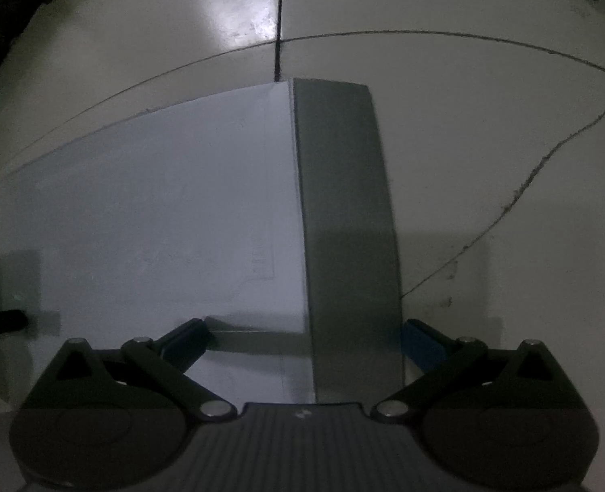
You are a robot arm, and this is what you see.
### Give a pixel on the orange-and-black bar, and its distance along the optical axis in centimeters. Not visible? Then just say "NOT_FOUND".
NOT_FOUND

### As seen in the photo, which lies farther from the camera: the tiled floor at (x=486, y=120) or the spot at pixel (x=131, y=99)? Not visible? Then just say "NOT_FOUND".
The spot at pixel (x=131, y=99)

